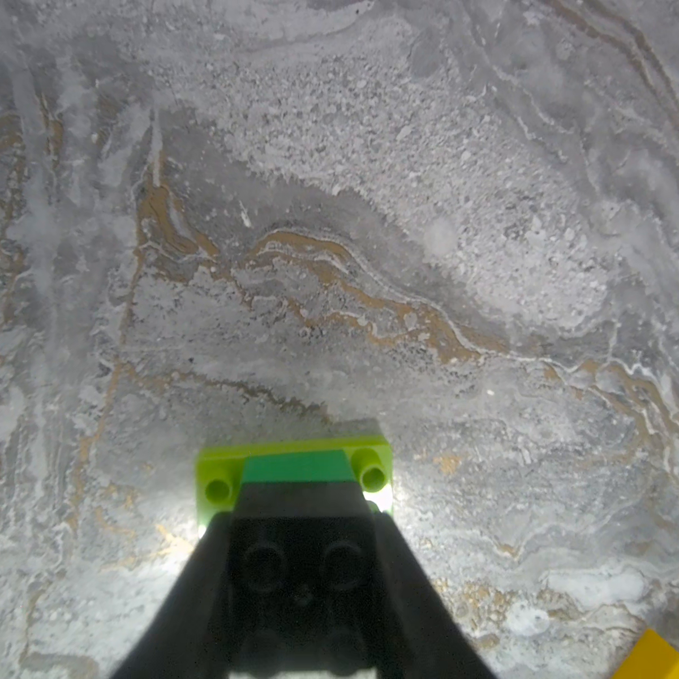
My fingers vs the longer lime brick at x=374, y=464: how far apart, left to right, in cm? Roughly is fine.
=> 2 right
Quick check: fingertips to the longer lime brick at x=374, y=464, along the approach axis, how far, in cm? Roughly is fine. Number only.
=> 2
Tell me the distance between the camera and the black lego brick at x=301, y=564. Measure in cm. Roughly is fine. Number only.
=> 8
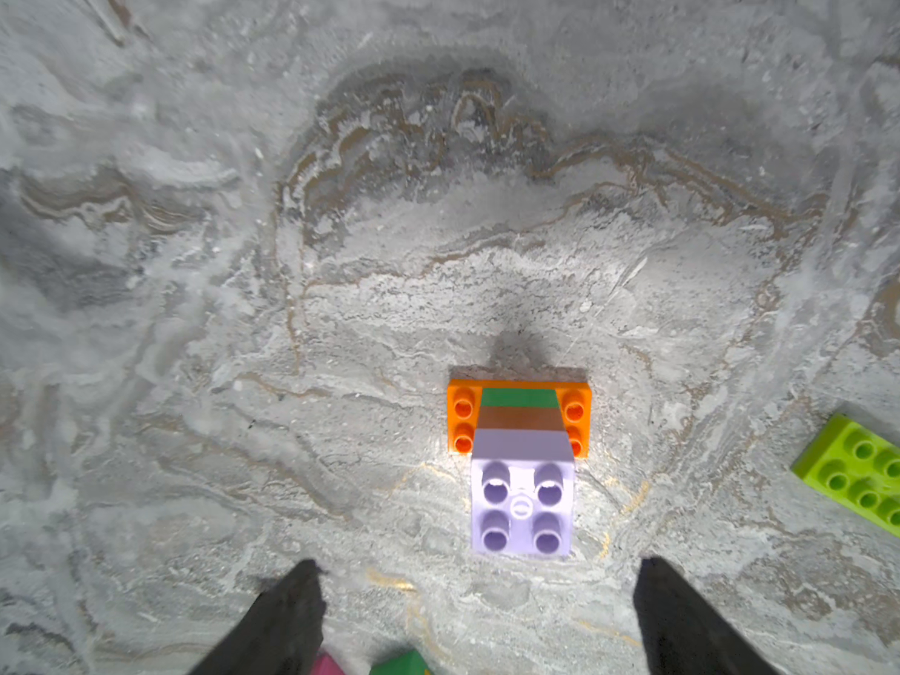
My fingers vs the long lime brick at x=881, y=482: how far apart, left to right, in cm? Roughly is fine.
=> 17 right
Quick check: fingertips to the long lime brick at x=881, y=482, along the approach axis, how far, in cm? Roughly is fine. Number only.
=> 7
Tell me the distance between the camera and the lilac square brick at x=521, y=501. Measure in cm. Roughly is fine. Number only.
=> 12
